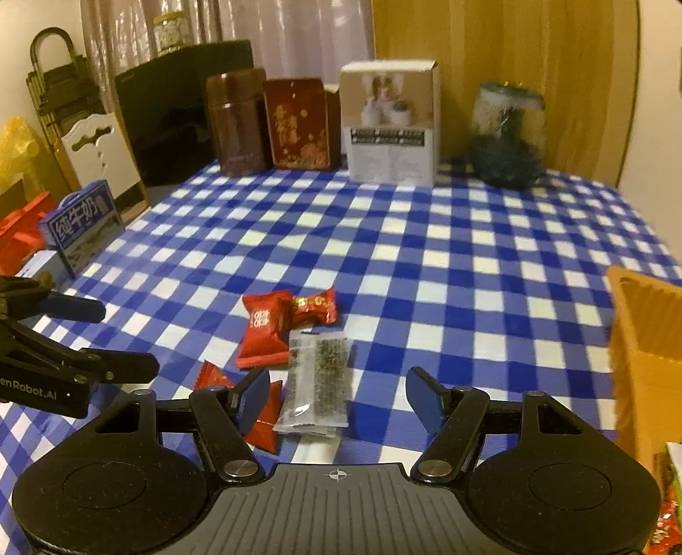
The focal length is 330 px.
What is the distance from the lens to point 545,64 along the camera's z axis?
40.6 cm

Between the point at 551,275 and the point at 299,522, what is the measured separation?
14.05 inches

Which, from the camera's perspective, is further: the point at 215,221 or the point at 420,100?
the point at 215,221

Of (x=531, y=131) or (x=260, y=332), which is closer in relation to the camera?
(x=260, y=332)

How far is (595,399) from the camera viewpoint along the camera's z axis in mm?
190

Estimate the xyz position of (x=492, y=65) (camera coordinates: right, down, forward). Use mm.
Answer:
(261, -368, 442)

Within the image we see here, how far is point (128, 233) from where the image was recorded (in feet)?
1.441

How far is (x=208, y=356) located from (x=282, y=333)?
71mm

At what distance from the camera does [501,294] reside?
29.2 cm

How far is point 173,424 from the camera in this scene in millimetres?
77

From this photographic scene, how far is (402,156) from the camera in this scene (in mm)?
460

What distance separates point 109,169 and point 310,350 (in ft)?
4.710

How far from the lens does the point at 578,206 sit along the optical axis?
42.4cm

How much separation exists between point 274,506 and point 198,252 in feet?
1.260

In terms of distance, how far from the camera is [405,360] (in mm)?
245

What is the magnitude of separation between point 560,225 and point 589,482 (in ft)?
1.458

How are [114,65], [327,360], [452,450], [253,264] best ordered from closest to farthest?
[452,450] < [327,360] < [253,264] < [114,65]

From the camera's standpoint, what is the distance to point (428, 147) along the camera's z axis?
1.433ft

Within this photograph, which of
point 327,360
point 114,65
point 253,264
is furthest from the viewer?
point 114,65

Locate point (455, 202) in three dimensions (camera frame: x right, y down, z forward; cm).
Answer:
(16.0, -10.5, 43.6)

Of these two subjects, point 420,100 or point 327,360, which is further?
point 420,100

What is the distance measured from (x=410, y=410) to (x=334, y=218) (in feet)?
0.906

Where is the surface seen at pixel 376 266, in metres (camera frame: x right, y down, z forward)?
(0.036, -0.011, 0.340)
